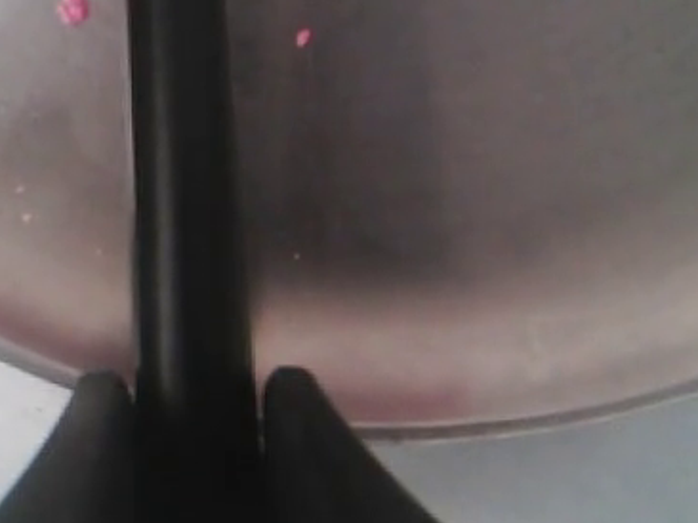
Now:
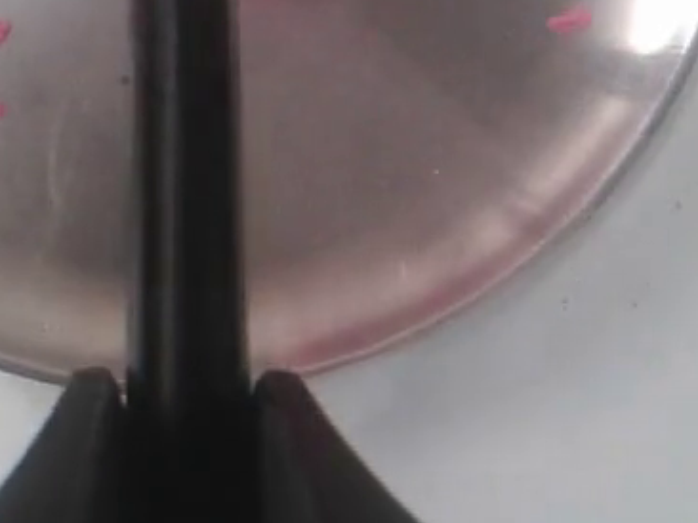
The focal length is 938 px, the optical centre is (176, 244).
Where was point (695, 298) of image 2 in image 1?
out of view
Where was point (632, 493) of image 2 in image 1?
out of view
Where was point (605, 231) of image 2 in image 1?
out of view
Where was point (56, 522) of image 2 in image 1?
on the gripper
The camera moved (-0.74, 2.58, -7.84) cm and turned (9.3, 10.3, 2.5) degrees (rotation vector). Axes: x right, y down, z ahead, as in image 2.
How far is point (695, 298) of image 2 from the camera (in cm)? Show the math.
Same point in image 1: out of view, so can't triangulate
Depth ≈ 24.4 cm
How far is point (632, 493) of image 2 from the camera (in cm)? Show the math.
Same point in image 1: out of view, so can't triangulate
Depth ≈ 24.4 cm
